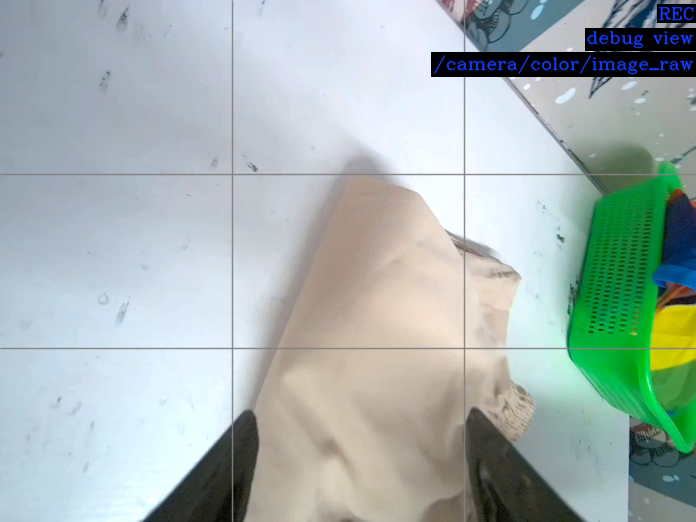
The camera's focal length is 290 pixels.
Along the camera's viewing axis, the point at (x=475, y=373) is 22.5 centimeters out.
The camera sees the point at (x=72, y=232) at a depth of 15.2 centimeters.
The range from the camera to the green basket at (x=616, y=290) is 40.0 centimeters.
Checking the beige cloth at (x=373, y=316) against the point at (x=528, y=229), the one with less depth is the beige cloth at (x=373, y=316).
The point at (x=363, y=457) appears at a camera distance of 18.3 centimeters.
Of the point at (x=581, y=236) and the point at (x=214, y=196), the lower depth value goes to the point at (x=214, y=196).
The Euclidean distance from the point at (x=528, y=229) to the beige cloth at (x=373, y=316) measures 32.0 centimeters.
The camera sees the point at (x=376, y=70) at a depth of 26.3 centimeters.
